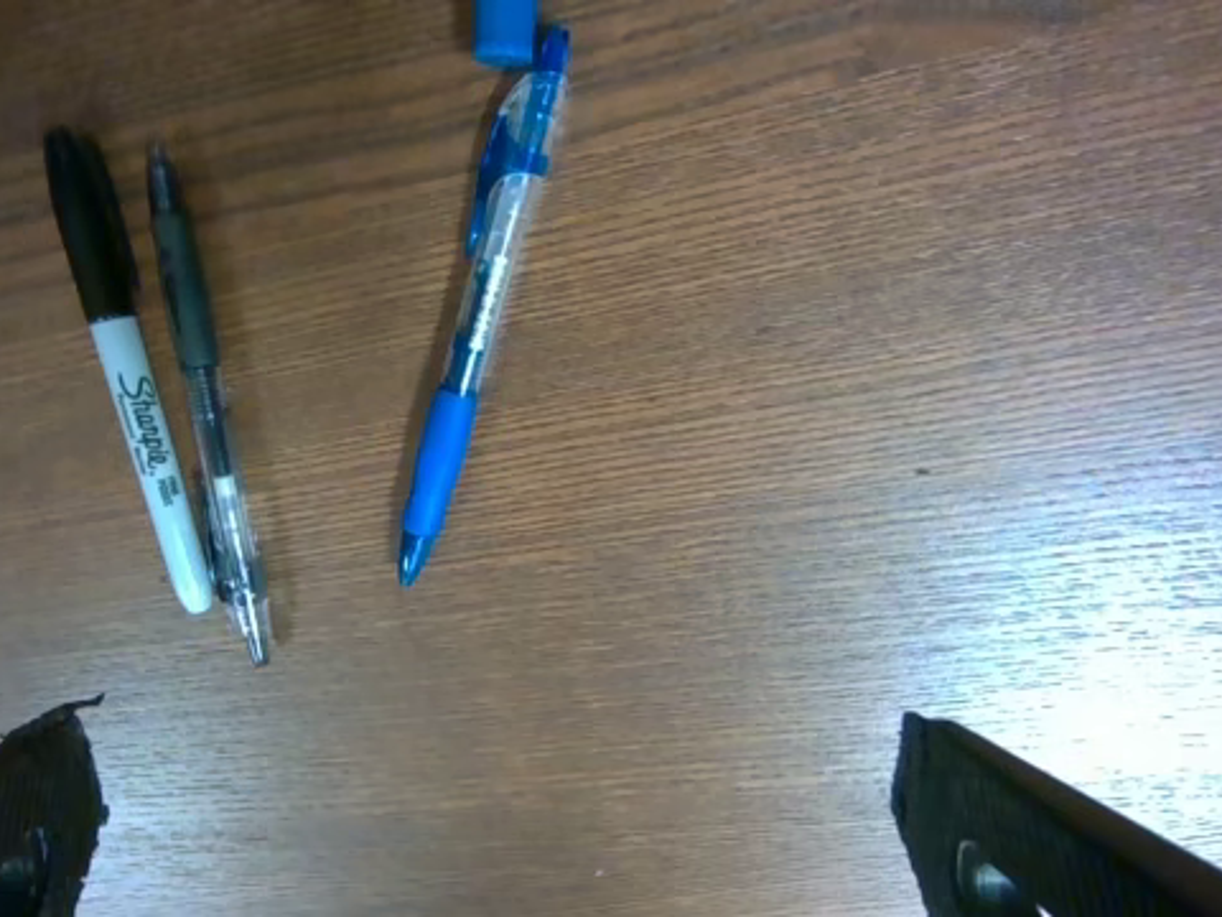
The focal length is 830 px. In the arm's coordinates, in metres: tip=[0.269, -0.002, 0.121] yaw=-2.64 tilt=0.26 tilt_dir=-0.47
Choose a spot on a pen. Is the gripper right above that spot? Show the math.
Pen: pixel (80, 177)
Spot straight below the gripper: (580, 484)
Error right in the image ≈ -0.132 m
Error up in the image ≈ 0.079 m
Image right, in the arm's axes = (cos(yaw), sin(yaw)) = (cos(-2.64), sin(-2.64)) = (-0.877, -0.481)
Image up, in the arm's axes = (-sin(yaw), cos(yaw)) = (0.481, -0.877)
Move = error right × image right + error up × image up = -0.132 × (-0.877, -0.481) + 0.079 × (0.481, -0.877) = (0.154, -0.006) m
Target = tip + move = (0.269, -0.002) + (0.154, -0.006) = (0.423, -0.008) m
Distance to move = √(0.154² + (-0.006)²) = 0.154 m
Lined up (within 0.02 m)? 0.154 ≥ 0.02, so no
